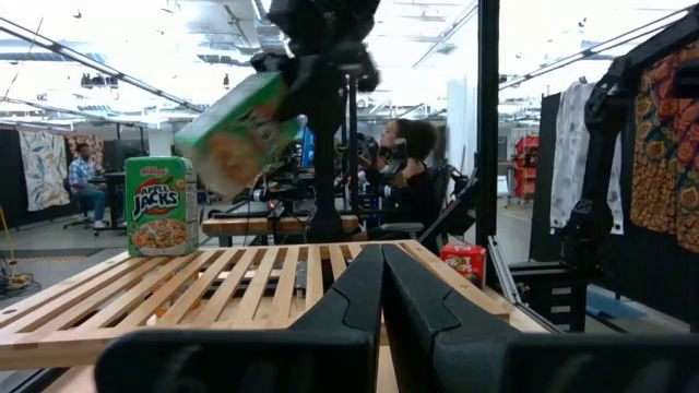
Operator: Relative to the hand, does the green box seen at [161, 178] fall on the left or right?
(A) left
(B) right
Robot: A
Operator: After a 7 inches push forward along its pointing axis, is the end effector still shy of the green box seen at [161, 178]?
(A) No
(B) Yes
Robot: B
